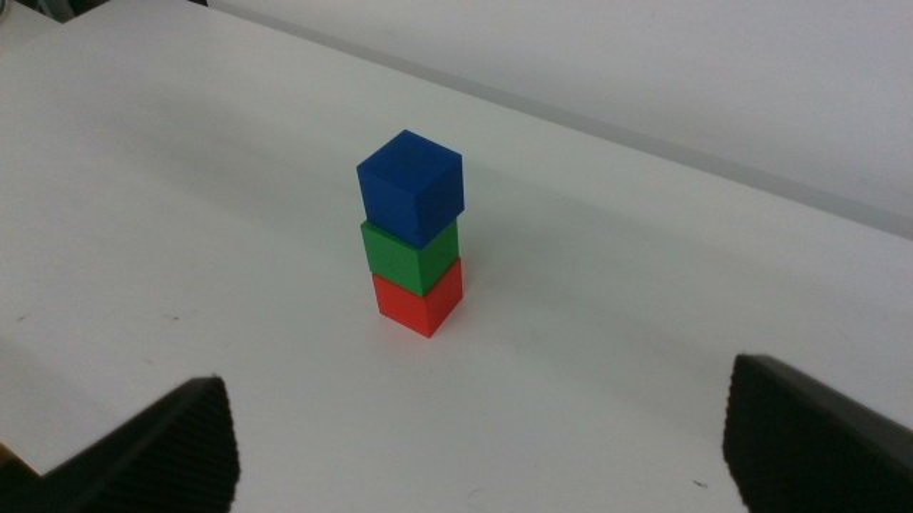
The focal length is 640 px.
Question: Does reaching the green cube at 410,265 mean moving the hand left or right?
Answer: Left.

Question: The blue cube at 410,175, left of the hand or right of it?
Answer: Left.

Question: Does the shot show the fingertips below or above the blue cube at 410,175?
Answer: Below.

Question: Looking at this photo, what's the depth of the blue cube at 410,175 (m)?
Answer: About 0.414 m.

